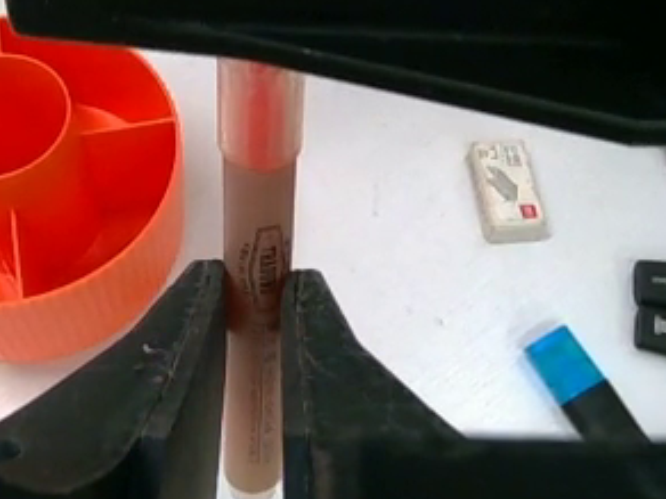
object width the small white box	0.033 meters.
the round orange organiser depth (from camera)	0.401 meters.
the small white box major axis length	0.056 meters.
